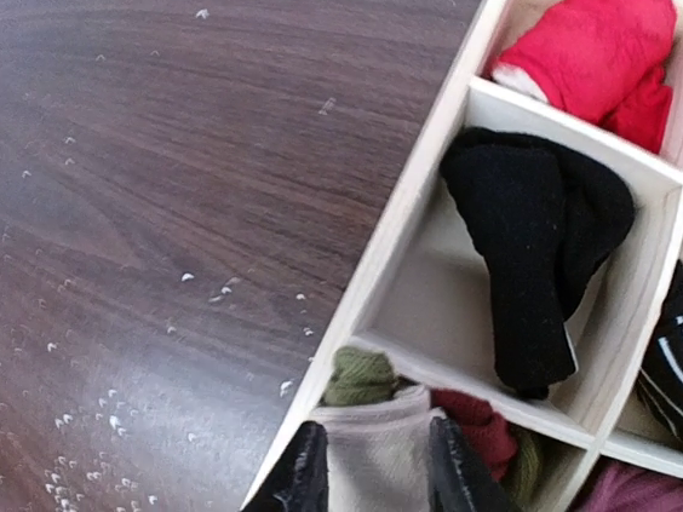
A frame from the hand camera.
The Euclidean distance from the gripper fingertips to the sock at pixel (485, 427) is 2.8 cm.
